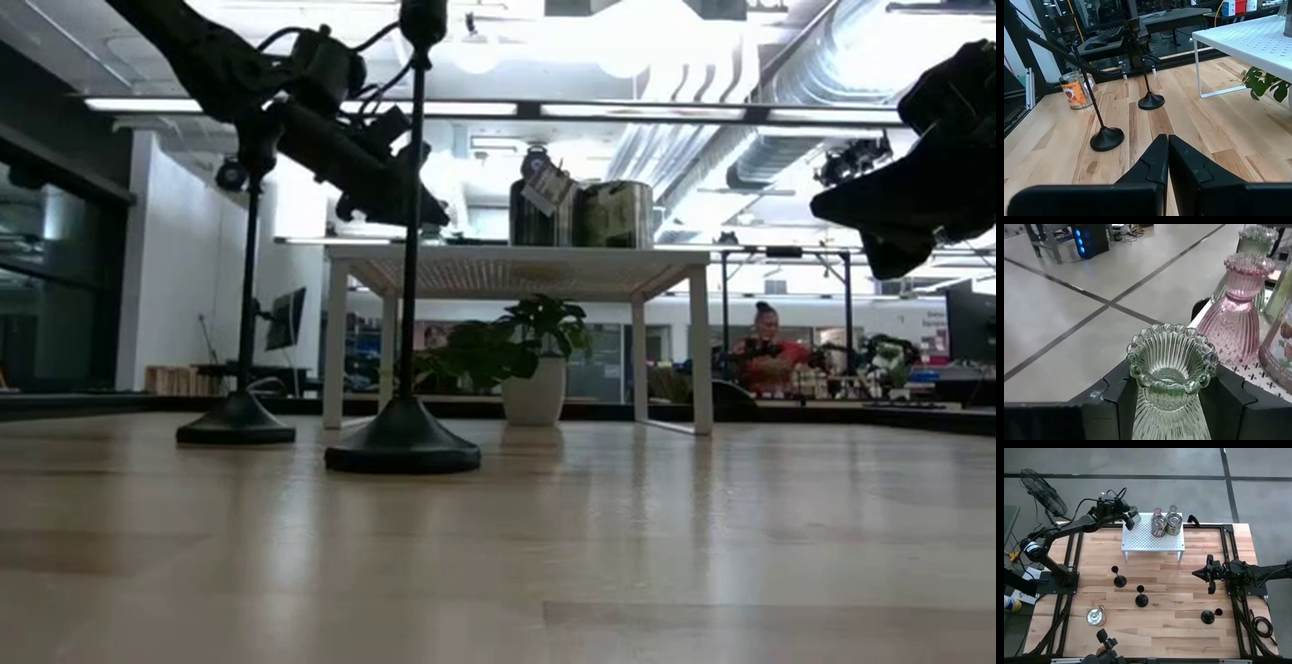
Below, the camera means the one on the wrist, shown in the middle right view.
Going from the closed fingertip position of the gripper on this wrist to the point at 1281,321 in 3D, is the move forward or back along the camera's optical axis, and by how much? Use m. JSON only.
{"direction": "forward", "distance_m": 0.045}

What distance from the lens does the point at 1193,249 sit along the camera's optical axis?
10.999ft

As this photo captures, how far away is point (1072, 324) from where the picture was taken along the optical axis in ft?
6.584

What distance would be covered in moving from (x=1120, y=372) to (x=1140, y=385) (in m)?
0.012

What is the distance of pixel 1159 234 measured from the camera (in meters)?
4.127

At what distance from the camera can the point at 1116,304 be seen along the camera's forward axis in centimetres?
224.4

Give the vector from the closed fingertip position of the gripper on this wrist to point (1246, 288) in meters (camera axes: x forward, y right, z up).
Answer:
(0.052, 0.071, 0.056)

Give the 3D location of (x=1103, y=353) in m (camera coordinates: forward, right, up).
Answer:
(1.672, -0.384, -0.183)

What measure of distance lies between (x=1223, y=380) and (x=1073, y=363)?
1680 mm

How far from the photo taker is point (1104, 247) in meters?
3.427

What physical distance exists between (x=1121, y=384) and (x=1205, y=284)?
255.9 centimetres

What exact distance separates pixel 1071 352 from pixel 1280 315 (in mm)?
1748

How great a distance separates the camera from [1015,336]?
192.3cm

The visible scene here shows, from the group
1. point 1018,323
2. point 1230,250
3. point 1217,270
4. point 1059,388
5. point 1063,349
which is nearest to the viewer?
point 1059,388

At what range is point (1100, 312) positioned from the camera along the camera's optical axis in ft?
7.030

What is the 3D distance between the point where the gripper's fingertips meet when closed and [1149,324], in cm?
181.2

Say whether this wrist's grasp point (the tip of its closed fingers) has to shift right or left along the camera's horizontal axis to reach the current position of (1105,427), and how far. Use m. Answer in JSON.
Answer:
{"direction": "left", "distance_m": 0.022}

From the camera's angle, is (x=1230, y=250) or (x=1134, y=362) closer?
(x=1134, y=362)

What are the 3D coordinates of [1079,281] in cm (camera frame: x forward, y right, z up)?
(272.8, -96.2, 70.2)

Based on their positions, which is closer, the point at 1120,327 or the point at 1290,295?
the point at 1290,295

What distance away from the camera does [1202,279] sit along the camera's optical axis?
100.60 inches

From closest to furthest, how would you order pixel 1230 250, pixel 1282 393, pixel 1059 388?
pixel 1282 393
pixel 1059 388
pixel 1230 250

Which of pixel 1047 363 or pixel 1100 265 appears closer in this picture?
pixel 1047 363

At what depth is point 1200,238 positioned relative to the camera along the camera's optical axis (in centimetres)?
378.2

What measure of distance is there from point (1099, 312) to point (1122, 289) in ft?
1.741

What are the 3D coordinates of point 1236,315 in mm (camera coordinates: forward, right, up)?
(181, 83, 15)

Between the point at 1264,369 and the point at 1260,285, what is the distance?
0.082m
